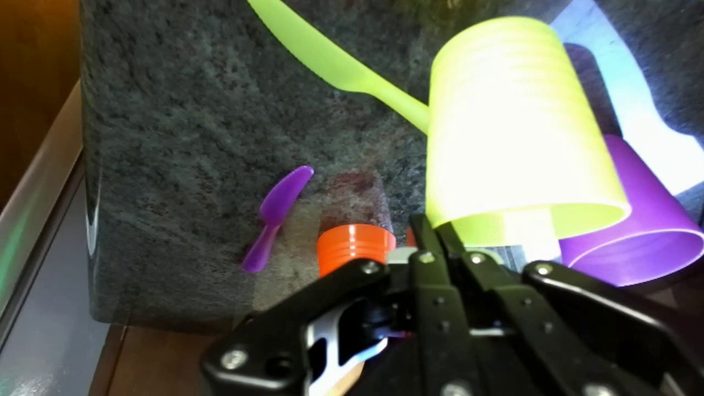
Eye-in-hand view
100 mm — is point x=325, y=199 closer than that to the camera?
no

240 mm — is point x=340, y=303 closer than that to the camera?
yes

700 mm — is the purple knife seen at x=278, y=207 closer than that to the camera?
yes

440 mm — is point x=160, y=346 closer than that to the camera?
no

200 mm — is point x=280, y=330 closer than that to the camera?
yes

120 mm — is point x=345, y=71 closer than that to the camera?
no

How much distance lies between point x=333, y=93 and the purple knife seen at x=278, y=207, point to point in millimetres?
125

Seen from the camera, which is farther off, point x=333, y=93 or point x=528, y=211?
point x=333, y=93

